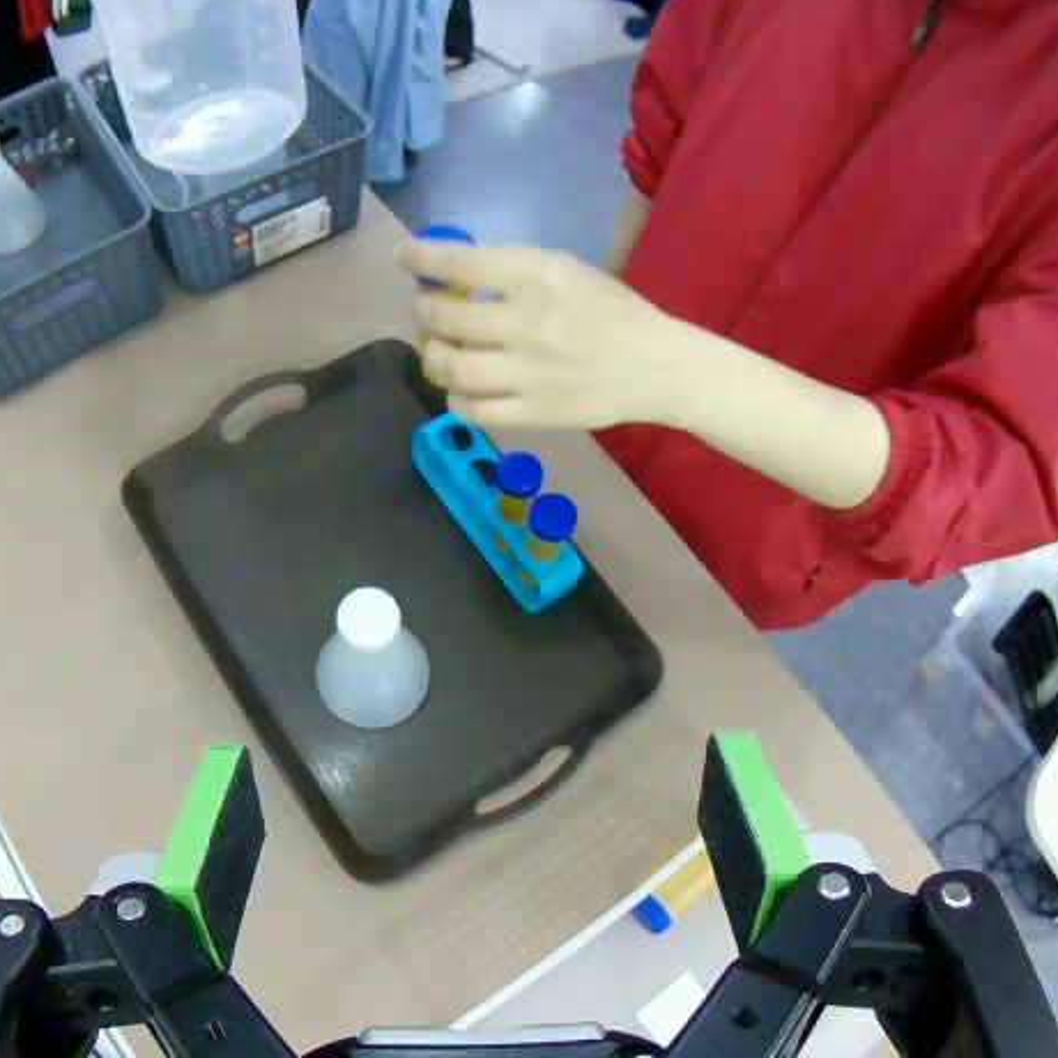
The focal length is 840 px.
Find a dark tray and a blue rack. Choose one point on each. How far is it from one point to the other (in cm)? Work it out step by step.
Dark tray: at (279, 518), depth ≈ 67.7 cm
Blue rack: at (454, 454), depth ≈ 65.0 cm
Offset across the image ≈ 15.3 cm
Depth offset = 67.7 − 65.0 = 2.7 cm
Distance = √(offset across the image² + depth offset²) = √(15.3² + 2.7²) = 15.5 cm
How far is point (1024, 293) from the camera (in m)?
0.42
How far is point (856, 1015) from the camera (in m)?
0.51
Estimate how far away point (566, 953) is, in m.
0.54
